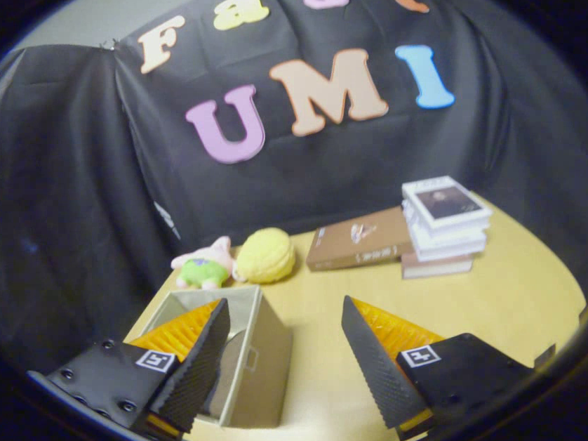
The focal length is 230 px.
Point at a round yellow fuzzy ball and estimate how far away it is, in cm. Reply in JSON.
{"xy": [265, 259], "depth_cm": 55.5}
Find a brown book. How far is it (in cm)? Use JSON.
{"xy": [368, 239], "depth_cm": 55.0}
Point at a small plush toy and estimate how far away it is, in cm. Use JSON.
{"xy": [206, 266], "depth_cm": 58.3}
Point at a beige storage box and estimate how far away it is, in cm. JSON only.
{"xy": [256, 352], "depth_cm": 25.2}
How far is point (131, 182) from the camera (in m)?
0.83
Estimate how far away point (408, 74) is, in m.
0.65
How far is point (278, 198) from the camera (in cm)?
96.0
